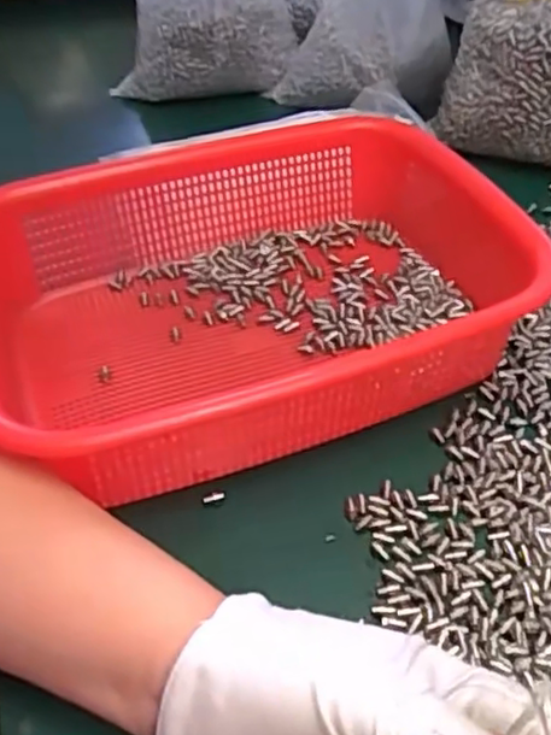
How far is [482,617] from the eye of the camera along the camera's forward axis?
1.028 ft

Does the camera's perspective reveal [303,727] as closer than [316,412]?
Yes

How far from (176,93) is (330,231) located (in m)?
0.25

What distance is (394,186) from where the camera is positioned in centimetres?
48.8

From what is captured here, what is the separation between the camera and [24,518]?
0.977ft

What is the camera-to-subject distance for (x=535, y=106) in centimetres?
51.4

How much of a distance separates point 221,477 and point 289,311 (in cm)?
12.8

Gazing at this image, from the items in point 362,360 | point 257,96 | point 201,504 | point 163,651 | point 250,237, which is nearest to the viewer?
point 163,651

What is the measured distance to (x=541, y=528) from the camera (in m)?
0.34

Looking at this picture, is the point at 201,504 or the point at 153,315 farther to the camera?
the point at 153,315

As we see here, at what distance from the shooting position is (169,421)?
0.30 m

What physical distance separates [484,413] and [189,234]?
221 mm

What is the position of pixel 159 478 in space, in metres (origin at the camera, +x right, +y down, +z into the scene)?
(-0.053, 0.051, 0.360)

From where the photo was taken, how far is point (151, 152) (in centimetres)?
46.6

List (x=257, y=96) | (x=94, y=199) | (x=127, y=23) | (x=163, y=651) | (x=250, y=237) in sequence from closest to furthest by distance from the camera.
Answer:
1. (x=163, y=651)
2. (x=94, y=199)
3. (x=250, y=237)
4. (x=257, y=96)
5. (x=127, y=23)

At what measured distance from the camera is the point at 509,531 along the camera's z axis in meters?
0.34

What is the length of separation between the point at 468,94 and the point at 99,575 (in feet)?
1.44

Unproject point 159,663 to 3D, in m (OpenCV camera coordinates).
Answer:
(-0.036, 0.093, 0.248)

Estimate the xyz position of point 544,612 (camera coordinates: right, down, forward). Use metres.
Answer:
(0.110, 0.100, 0.311)

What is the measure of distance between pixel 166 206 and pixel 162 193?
0.01 meters

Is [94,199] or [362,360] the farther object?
[94,199]

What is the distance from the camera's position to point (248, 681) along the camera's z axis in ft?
0.75

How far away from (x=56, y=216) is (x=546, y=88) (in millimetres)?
336
